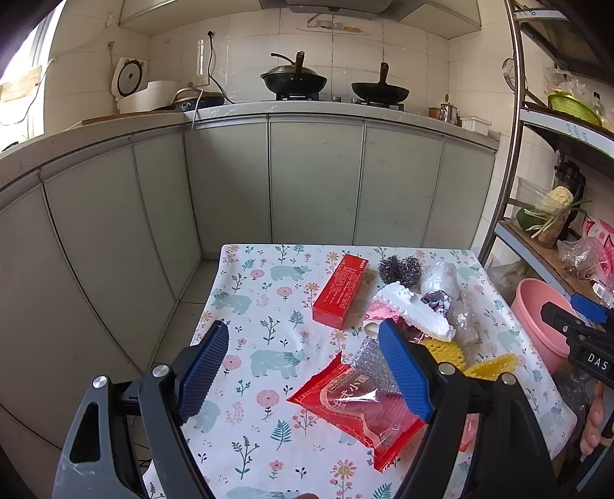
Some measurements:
Estimate the extra distance from the camera to point 328,83 compared with point 360,458. (Unit: millimetres) ~1010 mm
Estimate the extra distance from the camera to point 423,194 compared with point 221,426. (Unit: millimetres) ~840 mm
camera to point 490,166 distance pls
(Unit: millimetres) ~901 mm
